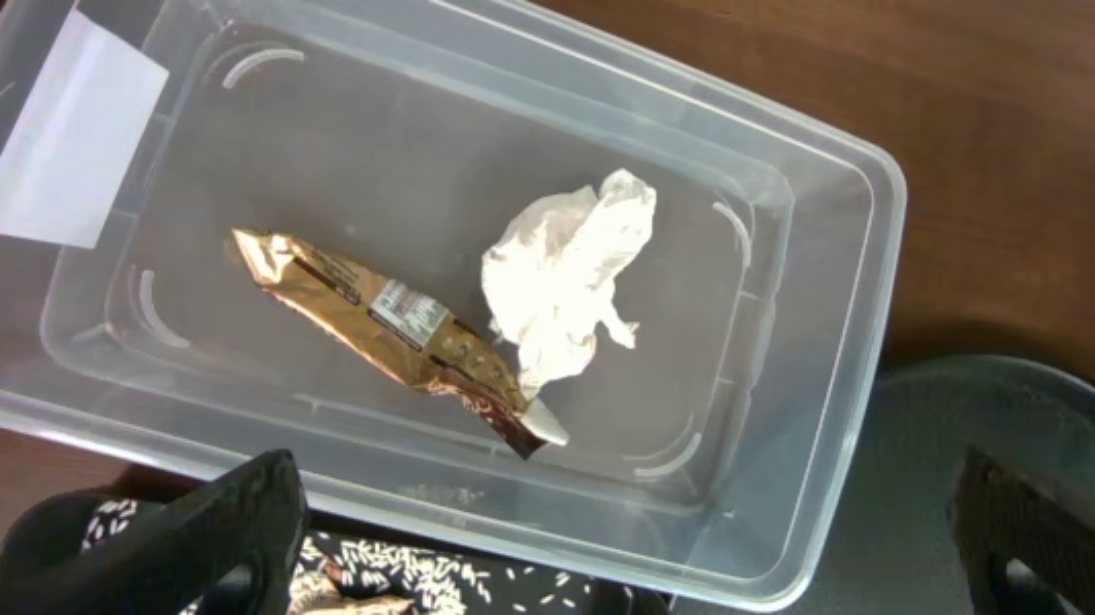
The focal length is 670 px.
The gold-brown wrapper at (382,318) width?
0.036 m

Let me know the depth of the gold-brown wrapper at (382,318).
0.296 m

